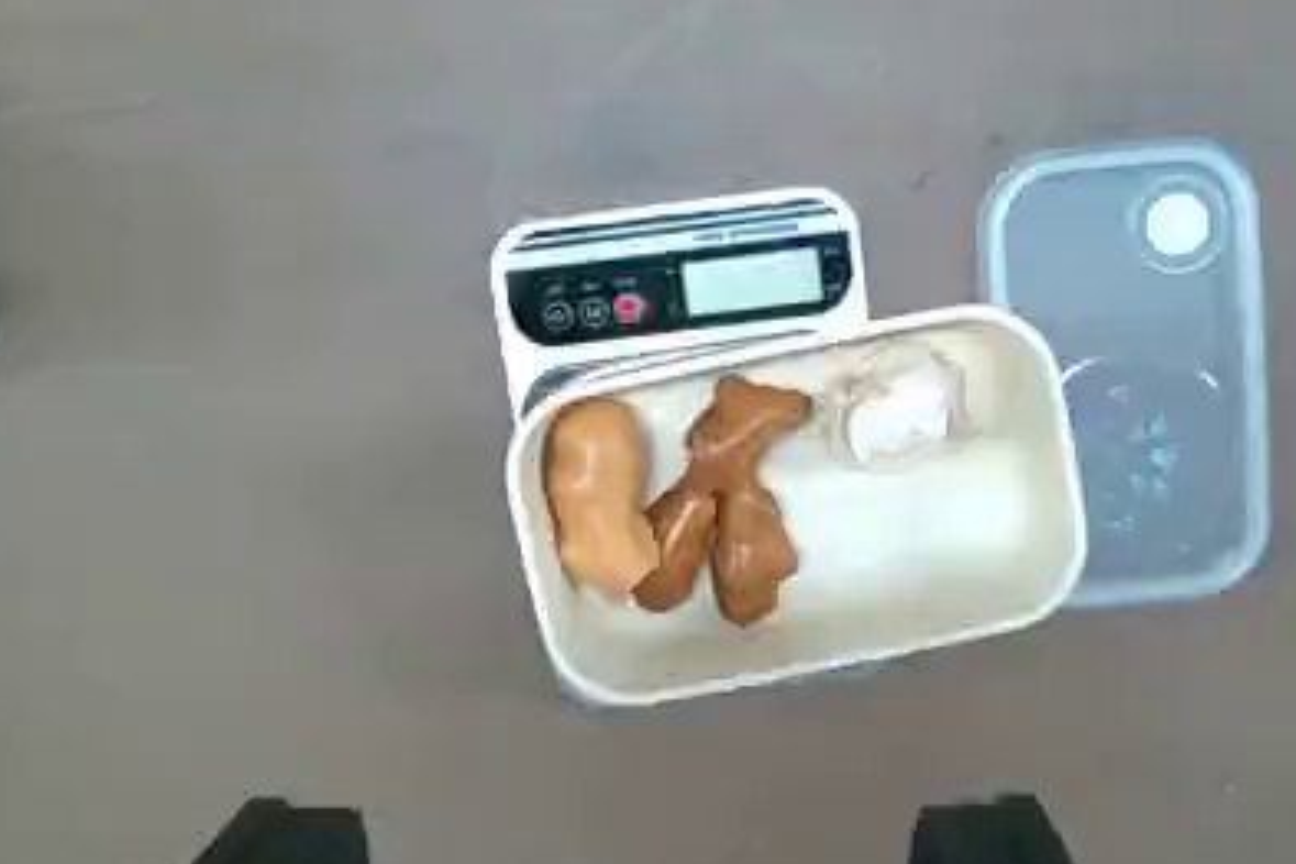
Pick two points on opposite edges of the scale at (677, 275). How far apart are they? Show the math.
True size ≈ 14.8 cm
Opposite edges: (499, 319), (861, 265)
Size in the image = sqrt((861 - 499)^2 + (319 - 265)^2) = 366 px
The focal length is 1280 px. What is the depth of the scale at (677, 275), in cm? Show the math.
Depth = focal length * true size / size in the image = 1280 * 14.8 / 366 = 51.8 cm
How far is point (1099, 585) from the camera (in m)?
0.552
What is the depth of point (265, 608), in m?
0.555
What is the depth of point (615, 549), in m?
0.485
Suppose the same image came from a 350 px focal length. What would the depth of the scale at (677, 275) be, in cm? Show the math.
Depth = focal length * true size / size in the image = 350 * 14.8 / 366 = 14.2 cm
